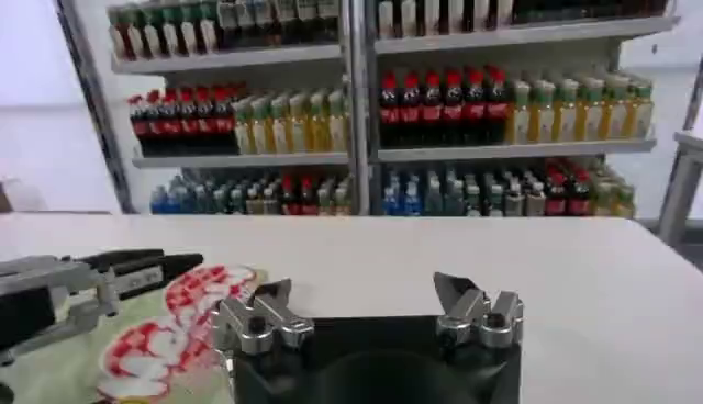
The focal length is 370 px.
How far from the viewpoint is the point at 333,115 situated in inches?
50.62

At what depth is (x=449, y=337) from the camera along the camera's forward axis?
0.14 meters

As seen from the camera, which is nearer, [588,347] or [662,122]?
[588,347]

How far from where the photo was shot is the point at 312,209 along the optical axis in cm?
141.0

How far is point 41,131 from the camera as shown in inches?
86.03

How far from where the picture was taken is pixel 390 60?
1405 millimetres

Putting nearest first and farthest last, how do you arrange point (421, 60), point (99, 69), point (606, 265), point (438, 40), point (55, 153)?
point (606, 265), point (438, 40), point (421, 60), point (99, 69), point (55, 153)

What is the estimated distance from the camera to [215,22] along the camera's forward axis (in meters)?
1.27

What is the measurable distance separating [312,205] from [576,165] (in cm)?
99.6

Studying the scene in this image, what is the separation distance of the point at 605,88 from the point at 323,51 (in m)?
0.92

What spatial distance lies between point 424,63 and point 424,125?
302 mm

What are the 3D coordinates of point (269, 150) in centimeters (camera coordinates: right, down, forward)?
(-32.4, -21.8, 136.5)

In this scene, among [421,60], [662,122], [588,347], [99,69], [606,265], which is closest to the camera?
[588,347]

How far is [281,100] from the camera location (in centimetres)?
131.2

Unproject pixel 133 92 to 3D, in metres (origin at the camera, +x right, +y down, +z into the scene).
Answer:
(-1.241, -0.648, 2.009)

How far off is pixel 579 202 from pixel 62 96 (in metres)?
2.67

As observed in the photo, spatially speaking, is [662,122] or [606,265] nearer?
[606,265]

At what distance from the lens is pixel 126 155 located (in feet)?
7.10

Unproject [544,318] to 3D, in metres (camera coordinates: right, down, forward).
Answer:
(0.189, 0.110, 0.362)

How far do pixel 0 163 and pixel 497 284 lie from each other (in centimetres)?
311.5

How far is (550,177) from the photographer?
50.09 inches

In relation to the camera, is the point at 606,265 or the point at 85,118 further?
the point at 85,118
